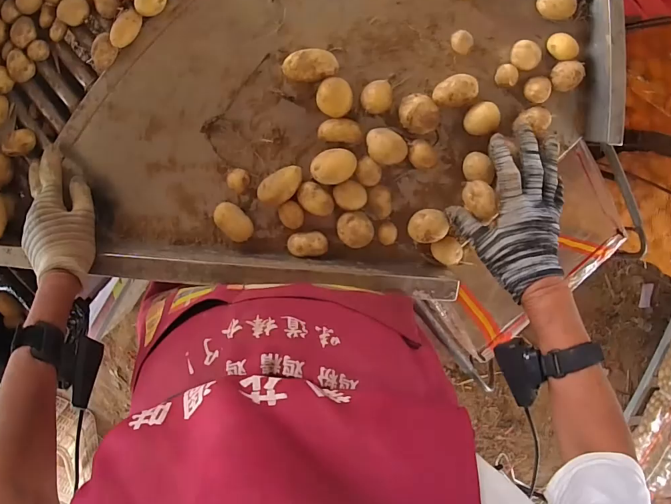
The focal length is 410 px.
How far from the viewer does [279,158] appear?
0.422m

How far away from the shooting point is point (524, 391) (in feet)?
1.190

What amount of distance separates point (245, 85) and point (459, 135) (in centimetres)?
23.9

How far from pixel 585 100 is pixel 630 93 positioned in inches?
24.58

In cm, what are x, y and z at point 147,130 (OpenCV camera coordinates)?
(-20.6, -13.0, 39.6)

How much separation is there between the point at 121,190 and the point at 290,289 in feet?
0.792

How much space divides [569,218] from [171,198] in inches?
44.38

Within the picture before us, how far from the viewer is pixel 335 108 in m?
0.386

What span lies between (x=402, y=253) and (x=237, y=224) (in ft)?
0.604

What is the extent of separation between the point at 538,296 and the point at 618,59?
0.293 metres

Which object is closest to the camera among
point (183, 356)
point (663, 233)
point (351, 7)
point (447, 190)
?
point (183, 356)

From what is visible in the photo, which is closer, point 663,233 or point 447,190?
point 447,190

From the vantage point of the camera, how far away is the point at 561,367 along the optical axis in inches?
13.15

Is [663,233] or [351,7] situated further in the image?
[663,233]

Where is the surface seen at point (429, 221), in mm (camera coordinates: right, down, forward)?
(97, -32, 416)

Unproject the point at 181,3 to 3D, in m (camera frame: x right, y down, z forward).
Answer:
(-0.172, -0.260, 0.354)

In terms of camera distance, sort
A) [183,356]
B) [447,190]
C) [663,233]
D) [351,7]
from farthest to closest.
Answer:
[663,233]
[447,190]
[351,7]
[183,356]

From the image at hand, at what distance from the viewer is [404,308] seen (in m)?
0.372

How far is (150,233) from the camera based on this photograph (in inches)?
17.09

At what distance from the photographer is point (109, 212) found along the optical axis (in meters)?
0.416

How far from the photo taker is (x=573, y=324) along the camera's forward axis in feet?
1.164

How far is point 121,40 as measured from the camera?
0.338 m
